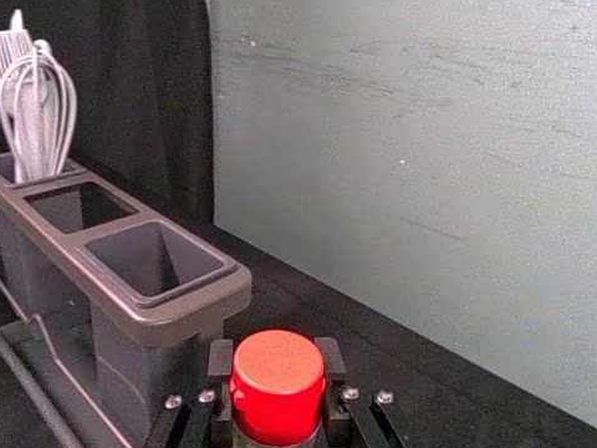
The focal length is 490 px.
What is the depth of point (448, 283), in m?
0.72
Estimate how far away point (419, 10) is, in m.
0.66
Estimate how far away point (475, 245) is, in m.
0.68
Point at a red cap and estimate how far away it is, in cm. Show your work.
Position in the image: (277, 385)
Opposite edges: (231, 388), (326, 388)
Size in the image = 326 - 231 = 95 px
Real size ≈ 2.7 cm
Distance from the camera = focal length · real size / size in the image = 490 · 2.7 / 95 = 13.9 cm
